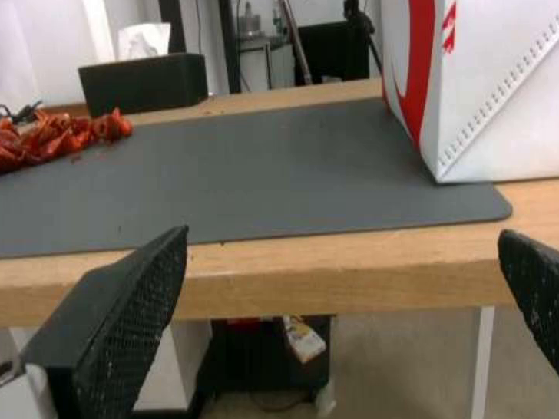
**Check if point <106, 390> is closer to camera than point <384, 330>.**
Yes

**Does point <207, 376> appear deeper in the image than point <159, 199>?**
Yes

**If I'm looking through this camera, how far away is point <210, 349>?**
Approximately 1.32 metres

**am i right that point <129, 86> is further from camera than point <374, 369>**
No

**So how far is point <207, 376> from point <106, 390>?**
Approximately 1.22 metres

